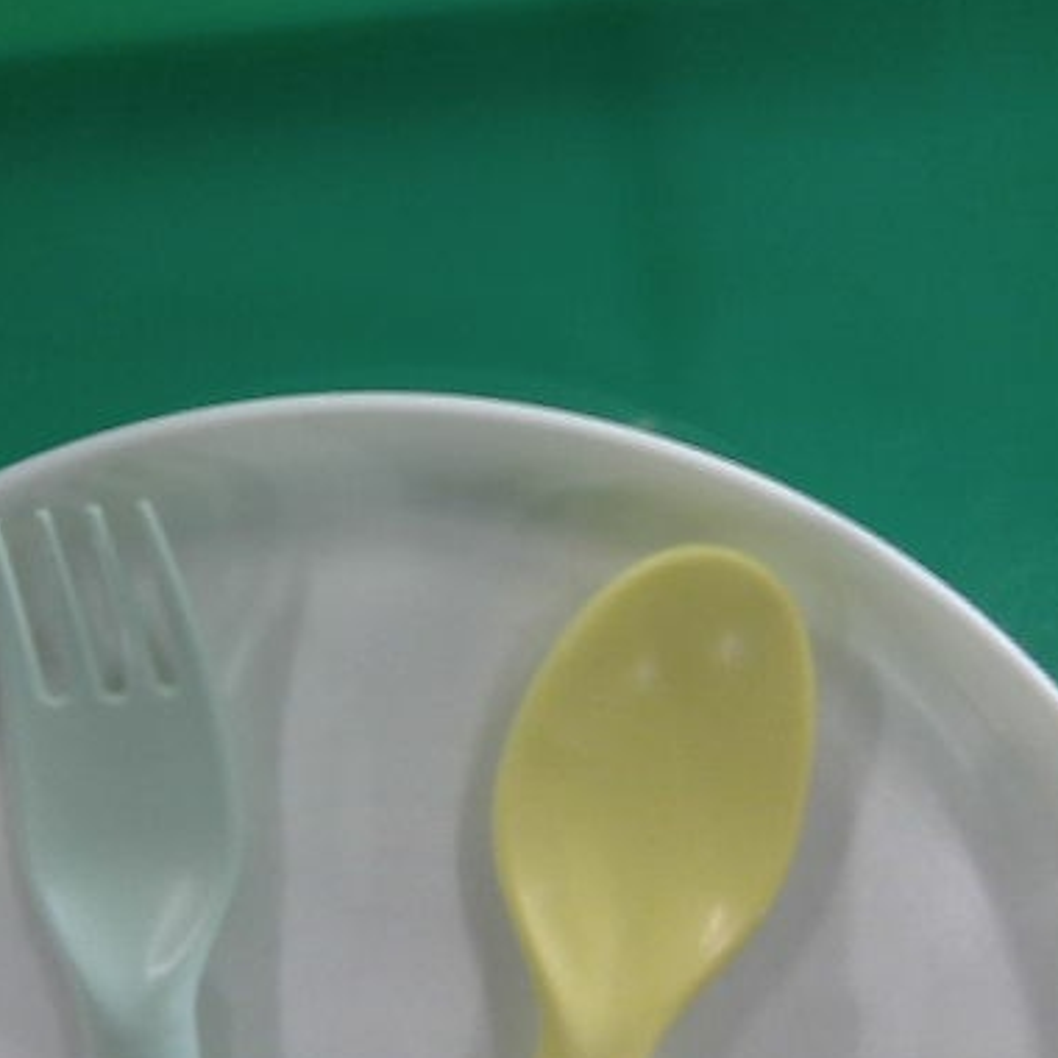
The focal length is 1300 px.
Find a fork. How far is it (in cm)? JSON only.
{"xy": [132, 822], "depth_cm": 14.6}
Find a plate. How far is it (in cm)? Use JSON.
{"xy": [1006, 872], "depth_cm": 14.4}
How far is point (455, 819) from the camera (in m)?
0.15
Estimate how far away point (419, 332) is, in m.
0.15
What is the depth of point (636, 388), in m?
0.15
